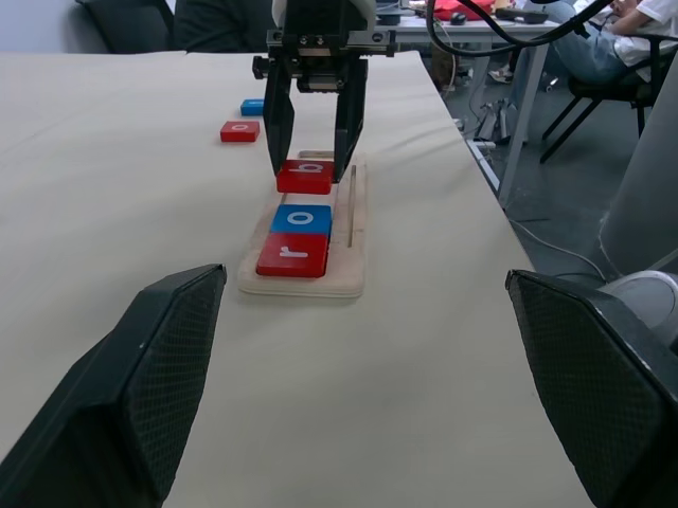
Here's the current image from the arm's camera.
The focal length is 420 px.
> Give the depth of point (215, 247) relative to the camera.
Its depth is about 225 millimeters.
> Point (175, 449) further away than point (279, 249)?
no
> How far from the camera would you say point (267, 272) is?
Depth: 185 millimeters.
> which one is more distant point (237, 131) or point (528, 276)
Point (237, 131) is further away.
> Find the distance between point (507, 481) and the camera.
It's 107 millimeters away.
> So how far is point (215, 247) from point (528, 276)?
Around 170 millimeters.
